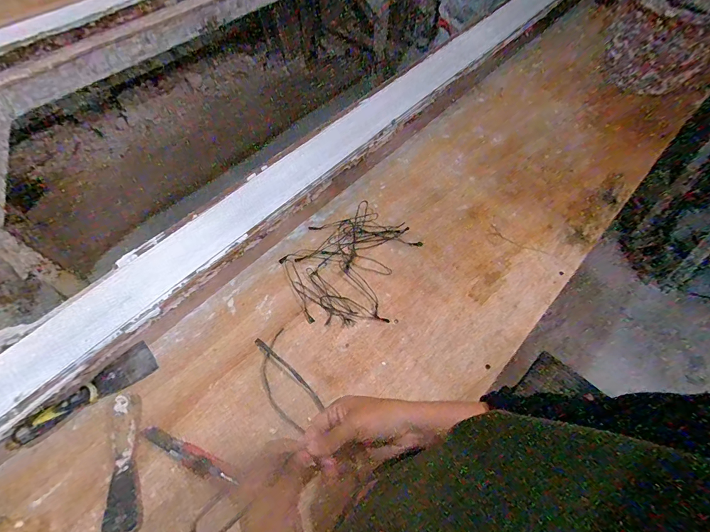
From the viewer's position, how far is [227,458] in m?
0.500

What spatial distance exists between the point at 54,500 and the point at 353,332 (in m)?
0.450

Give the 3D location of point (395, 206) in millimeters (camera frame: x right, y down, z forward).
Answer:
(81, -118, 727)

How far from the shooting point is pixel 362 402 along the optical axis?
382 millimetres

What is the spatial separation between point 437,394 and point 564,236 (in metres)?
0.400

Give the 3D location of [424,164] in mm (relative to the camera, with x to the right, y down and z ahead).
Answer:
(153, -226, 812)

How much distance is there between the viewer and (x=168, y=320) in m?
0.610

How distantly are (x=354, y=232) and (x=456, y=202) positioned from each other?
0.223 meters

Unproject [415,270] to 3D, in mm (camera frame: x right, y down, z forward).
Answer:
(110, 7, 662)

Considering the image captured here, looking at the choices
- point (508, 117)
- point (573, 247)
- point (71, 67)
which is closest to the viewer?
point (573, 247)

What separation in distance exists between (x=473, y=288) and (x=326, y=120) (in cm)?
126.2

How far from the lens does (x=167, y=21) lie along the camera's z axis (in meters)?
1.170

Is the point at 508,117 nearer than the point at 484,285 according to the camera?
No

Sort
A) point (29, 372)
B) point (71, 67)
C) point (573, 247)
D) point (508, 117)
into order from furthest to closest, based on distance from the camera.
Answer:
point (71, 67)
point (508, 117)
point (573, 247)
point (29, 372)

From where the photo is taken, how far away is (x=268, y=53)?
59.23 inches

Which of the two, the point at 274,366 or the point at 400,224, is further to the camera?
the point at 400,224

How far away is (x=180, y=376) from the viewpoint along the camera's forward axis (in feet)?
1.840

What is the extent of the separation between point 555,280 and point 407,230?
275mm

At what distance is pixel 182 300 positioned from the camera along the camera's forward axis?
2.046 ft

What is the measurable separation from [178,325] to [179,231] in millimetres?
159

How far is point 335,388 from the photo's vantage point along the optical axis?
0.553 meters

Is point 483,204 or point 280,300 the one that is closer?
point 280,300

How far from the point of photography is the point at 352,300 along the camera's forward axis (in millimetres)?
627
